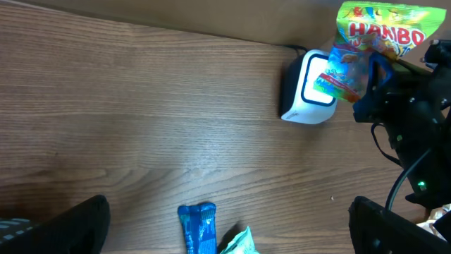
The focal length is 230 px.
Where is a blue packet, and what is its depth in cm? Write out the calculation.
Location: (196, 215)
Edge pixels: (183, 229), (214, 228)
Size in pixels = √((214 − 183)² + (229 − 228)²) = 31 px
True size ≈ 4.9 cm
Distance from the camera = focal length × true size / size in pixels = 230 × 4.9 / 31 = 36.4 cm
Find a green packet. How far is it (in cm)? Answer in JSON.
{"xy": [384, 27], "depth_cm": 30.4}
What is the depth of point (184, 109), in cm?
41.0
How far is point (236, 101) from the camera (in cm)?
44.0
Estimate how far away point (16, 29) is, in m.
0.355
